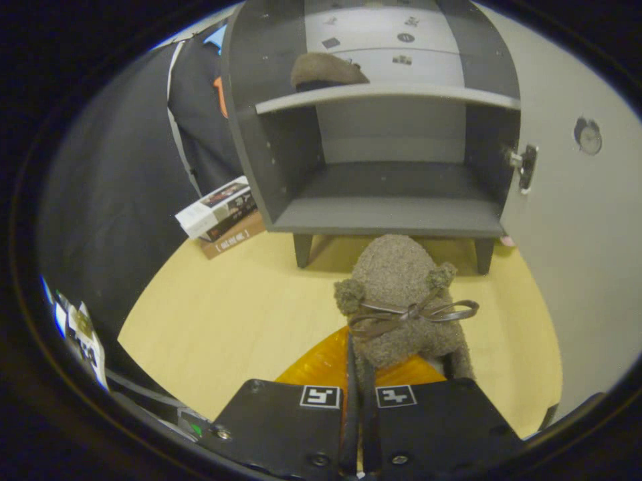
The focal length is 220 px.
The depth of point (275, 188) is 33.0 cm.
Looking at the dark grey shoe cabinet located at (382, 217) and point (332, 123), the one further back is point (332, 123).
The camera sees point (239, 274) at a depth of 44.3 cm.
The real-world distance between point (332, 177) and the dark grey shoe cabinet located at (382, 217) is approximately 20.8 cm.
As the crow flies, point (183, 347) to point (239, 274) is 21.7 cm.
